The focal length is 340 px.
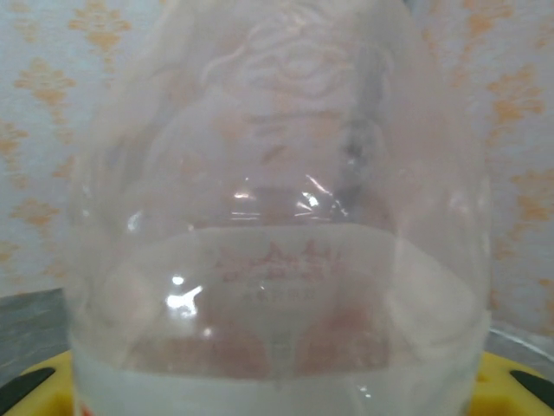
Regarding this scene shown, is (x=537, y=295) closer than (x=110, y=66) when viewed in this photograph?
Yes

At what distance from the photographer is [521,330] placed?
25.7 cm

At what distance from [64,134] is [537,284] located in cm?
54.6

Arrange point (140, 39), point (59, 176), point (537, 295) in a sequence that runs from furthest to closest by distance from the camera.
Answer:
point (59, 176), point (140, 39), point (537, 295)

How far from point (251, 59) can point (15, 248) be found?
495mm

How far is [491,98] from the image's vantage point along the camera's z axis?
0.32 metres

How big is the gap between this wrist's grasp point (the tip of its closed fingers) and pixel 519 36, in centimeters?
32.9

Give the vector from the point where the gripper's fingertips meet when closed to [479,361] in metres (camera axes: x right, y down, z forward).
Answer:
(0.039, -0.004, -0.027)

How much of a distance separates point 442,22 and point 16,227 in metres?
0.62

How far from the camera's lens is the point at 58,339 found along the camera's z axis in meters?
0.51

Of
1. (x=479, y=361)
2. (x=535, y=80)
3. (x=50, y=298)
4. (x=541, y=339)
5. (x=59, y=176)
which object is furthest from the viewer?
(x=50, y=298)

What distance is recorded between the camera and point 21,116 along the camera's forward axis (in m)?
0.40

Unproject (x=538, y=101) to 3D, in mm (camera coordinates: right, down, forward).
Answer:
(212, -85, 274)

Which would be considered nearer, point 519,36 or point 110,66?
point 519,36

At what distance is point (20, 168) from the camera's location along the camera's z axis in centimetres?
44.1

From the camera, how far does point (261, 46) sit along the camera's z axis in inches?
9.92

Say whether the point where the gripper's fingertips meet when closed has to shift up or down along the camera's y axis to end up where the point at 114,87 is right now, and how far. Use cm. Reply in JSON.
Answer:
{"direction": "up", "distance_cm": 17.9}

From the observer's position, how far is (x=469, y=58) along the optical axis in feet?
1.09

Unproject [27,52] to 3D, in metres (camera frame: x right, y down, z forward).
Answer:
(-0.278, -0.167, 0.368)

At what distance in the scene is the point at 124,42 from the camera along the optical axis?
38.6cm

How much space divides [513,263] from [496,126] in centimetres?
12.9

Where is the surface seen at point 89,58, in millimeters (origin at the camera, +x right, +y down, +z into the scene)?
(-220, -169, 387)

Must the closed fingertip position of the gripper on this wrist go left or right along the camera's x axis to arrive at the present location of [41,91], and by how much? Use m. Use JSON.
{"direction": "left", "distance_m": 0.281}

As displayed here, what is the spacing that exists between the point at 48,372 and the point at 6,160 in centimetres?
48.9

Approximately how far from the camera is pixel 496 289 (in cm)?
33.9

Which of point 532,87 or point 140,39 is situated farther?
point 140,39

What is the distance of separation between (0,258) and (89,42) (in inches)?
14.50
